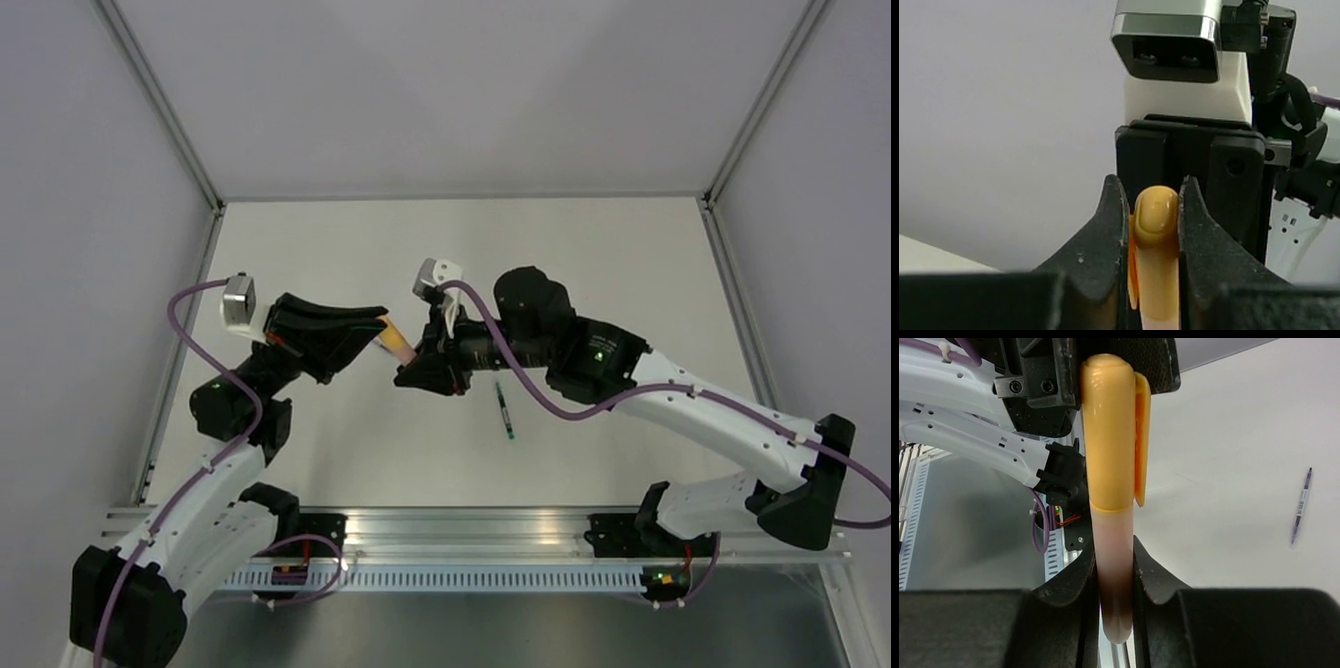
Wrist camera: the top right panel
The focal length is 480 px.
my fingertips and the orange-yellow cap at 1157,214: how far apart? Roughly is fine. Answer: Approx. 23 millimetres.
